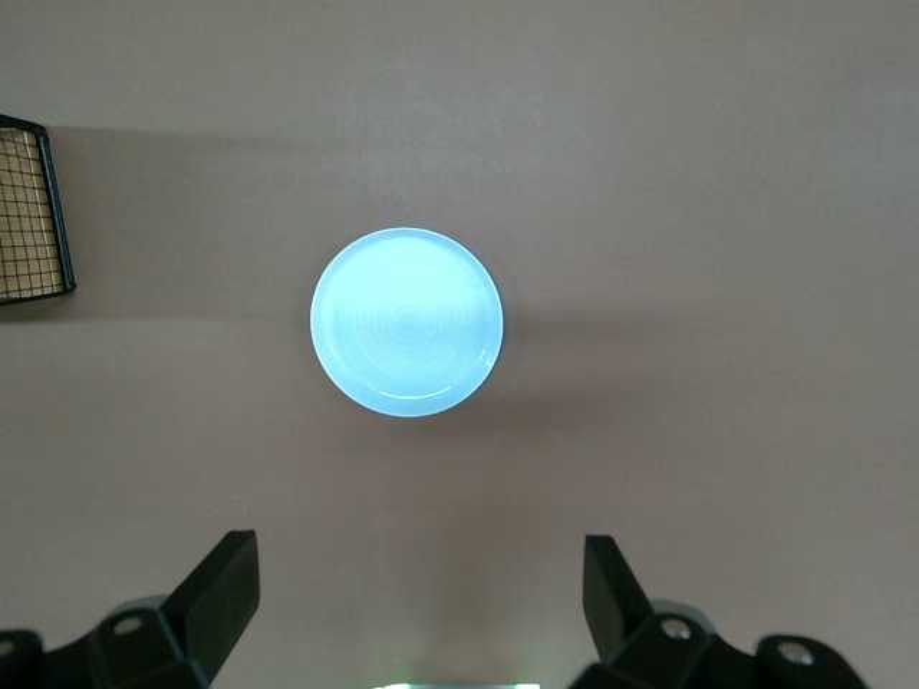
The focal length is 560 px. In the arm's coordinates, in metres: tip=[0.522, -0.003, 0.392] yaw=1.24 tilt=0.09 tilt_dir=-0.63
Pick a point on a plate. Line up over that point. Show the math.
Plate: pixel (407, 316)
Where the gripper would land: (458, 327)
Gap right in the picture ≈ -0.051 m
Gap up in the picture ≈ 0.011 m
Picture right, in the arm's axes = (cos(yaw), sin(yaw)) = (cos(1.24), sin(1.24)) = (0.325, 0.946)
Picture up, in the arm's axes = (-sin(yaw), cos(yaw)) = (-0.946, 0.325)
Move = gap right · picture right + gap up · picture up = -0.051 · (0.325, 0.946) + 0.011 · (-0.946, 0.325) = (-0.027, -0.045) m
Goal = tip + move = (0.522, -0.003) + (-0.027, -0.045) = (0.495, -0.048) m
Length of the move = √((-0.027)² + (-0.045)²) = 0.052 m
Already lined up (within 0.02 m)? 0.052 ≥ 0.02, so no
